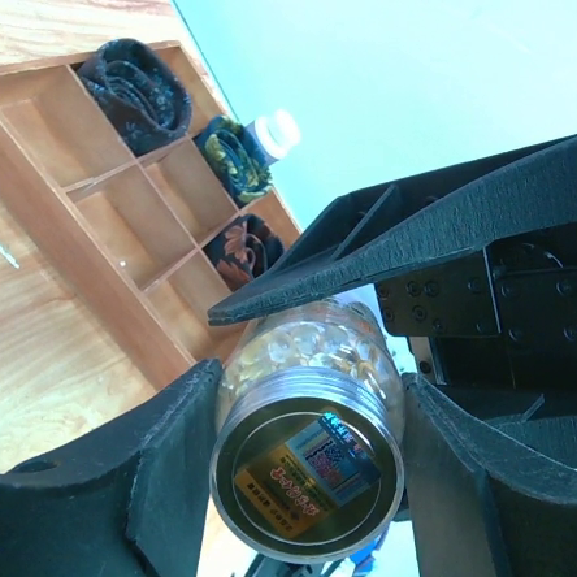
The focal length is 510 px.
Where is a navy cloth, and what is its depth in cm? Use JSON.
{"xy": [130, 83], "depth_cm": 41.3}
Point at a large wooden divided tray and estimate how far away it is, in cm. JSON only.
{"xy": [125, 224], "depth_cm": 43.0}
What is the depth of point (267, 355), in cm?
12.4
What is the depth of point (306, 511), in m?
0.112
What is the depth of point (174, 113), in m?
0.439
